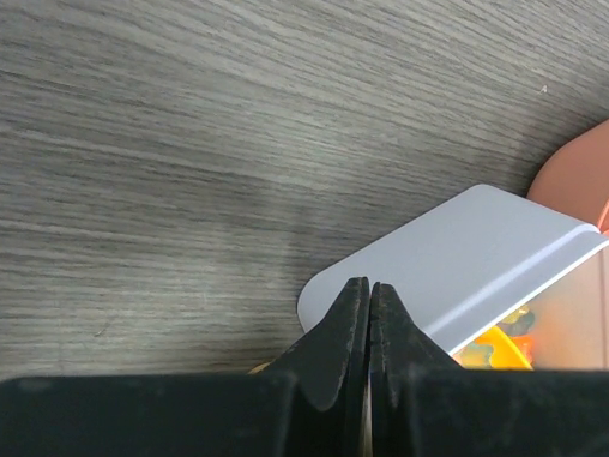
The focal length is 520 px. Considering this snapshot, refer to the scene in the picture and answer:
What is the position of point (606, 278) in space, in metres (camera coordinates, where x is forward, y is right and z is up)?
(0.171, 0.107, -0.018)

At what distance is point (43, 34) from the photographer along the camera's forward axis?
0.132 m

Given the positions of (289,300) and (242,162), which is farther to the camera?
(289,300)

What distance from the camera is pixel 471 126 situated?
0.639 ft

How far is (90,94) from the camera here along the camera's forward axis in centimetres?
14.0

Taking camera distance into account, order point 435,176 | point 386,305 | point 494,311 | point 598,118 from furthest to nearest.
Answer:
1. point 598,118
2. point 435,176
3. point 494,311
4. point 386,305

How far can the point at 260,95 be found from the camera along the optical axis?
15.7 centimetres

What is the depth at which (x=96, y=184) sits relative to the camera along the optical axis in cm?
14.8

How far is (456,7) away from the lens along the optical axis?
0.174 metres

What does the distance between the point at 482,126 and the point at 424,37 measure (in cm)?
4.5

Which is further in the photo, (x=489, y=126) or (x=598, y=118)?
(x=598, y=118)

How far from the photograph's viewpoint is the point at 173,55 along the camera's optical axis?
0.473 feet

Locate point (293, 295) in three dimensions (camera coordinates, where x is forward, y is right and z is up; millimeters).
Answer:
(186, -3, -24)

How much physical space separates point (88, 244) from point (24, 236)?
0.049ft

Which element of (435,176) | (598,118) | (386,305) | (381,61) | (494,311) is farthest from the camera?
(598,118)

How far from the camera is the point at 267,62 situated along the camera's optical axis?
0.509 ft

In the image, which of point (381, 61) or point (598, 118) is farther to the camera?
point (598, 118)

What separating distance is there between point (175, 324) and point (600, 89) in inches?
8.02

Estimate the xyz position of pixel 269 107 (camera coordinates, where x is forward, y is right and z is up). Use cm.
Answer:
(16.0, -1.0, 3.7)

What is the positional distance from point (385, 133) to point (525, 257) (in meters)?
0.064

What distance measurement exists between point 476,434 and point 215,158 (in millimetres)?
137

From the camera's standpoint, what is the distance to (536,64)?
0.649 ft

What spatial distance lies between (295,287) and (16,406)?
5.97 inches
